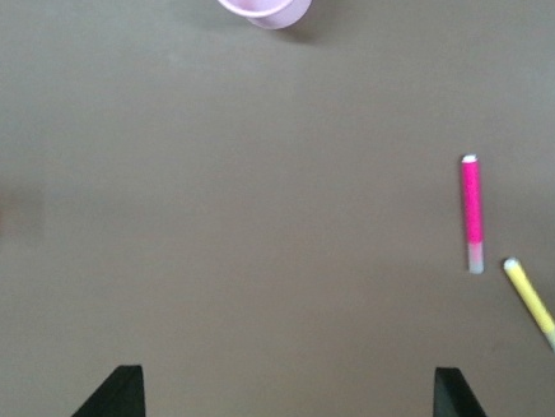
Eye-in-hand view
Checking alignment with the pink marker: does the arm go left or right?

right

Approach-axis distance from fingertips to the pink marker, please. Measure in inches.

15.0 inches

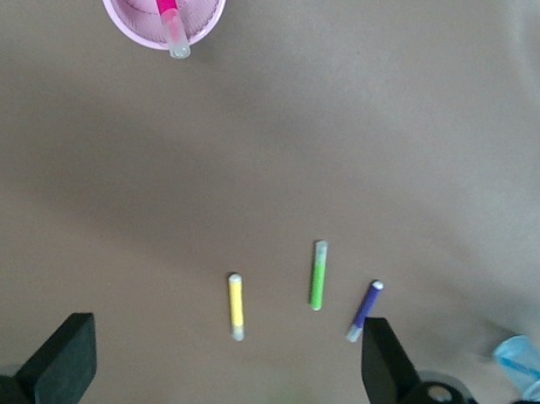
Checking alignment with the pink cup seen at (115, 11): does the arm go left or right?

left

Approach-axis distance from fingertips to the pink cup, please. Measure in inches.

7.0 inches

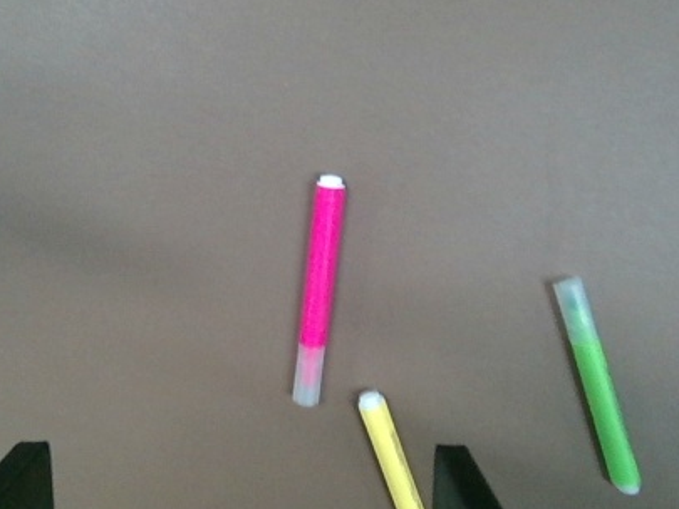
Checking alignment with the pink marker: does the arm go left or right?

right

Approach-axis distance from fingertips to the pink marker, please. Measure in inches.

7.9 inches

